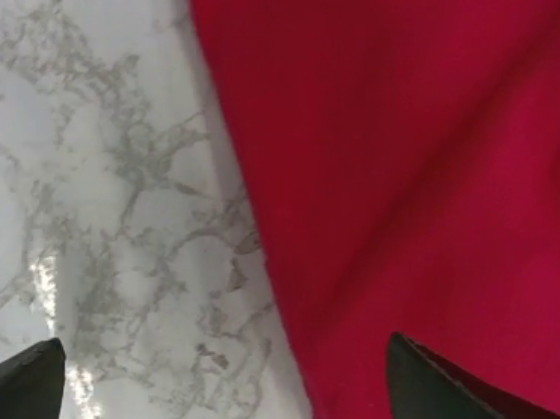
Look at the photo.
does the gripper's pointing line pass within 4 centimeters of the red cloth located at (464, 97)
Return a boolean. False
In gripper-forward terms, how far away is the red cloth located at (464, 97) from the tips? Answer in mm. Roughly 81 millimeters.
